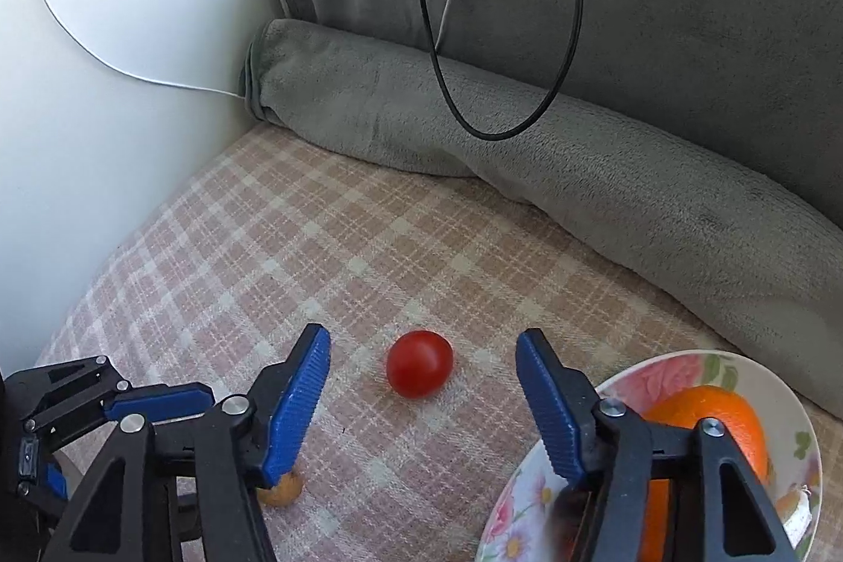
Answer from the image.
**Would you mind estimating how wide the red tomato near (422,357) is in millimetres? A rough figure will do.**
31 millimetres wide.

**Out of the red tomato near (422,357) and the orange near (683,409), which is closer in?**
That's the orange.

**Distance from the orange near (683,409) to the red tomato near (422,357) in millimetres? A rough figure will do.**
Around 114 millimetres.

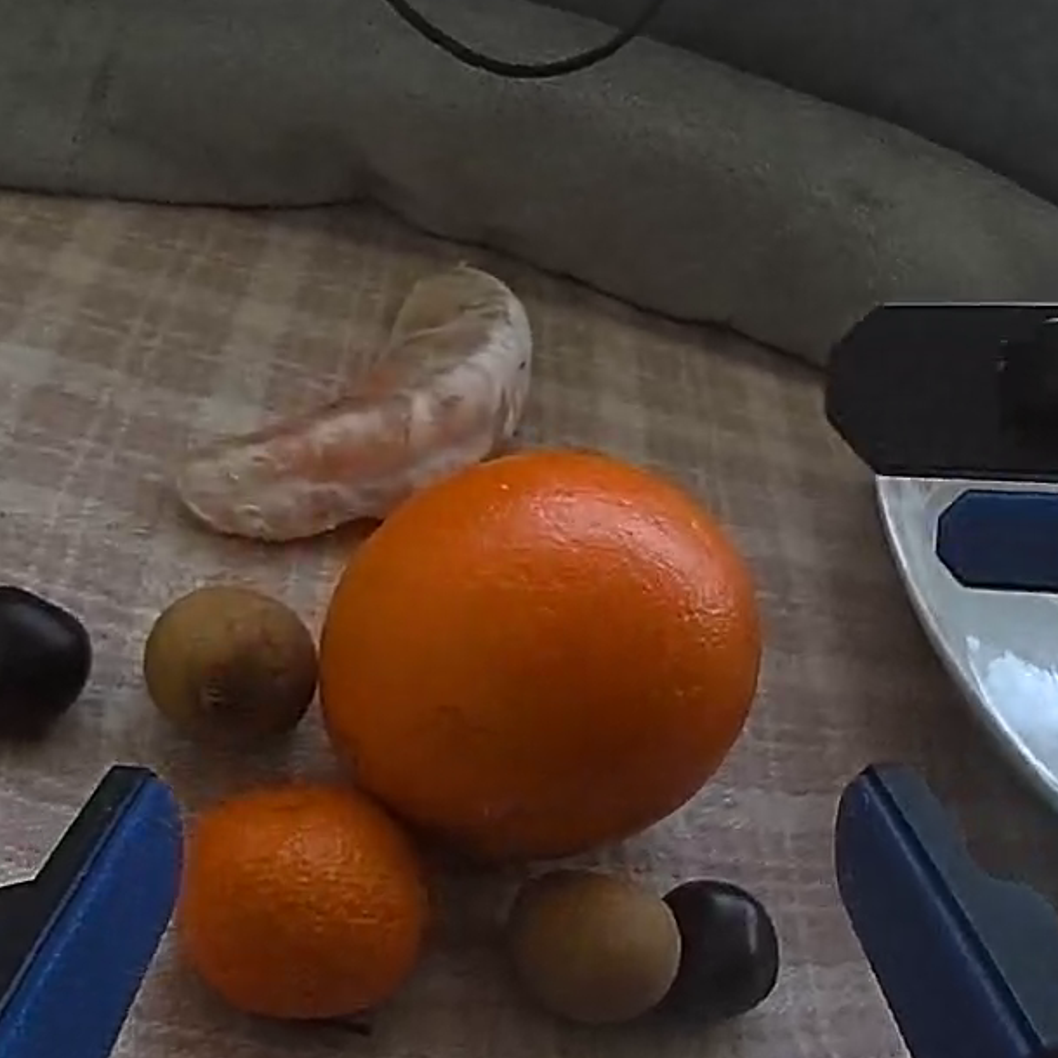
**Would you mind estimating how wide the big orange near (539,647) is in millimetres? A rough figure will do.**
67 millimetres wide.

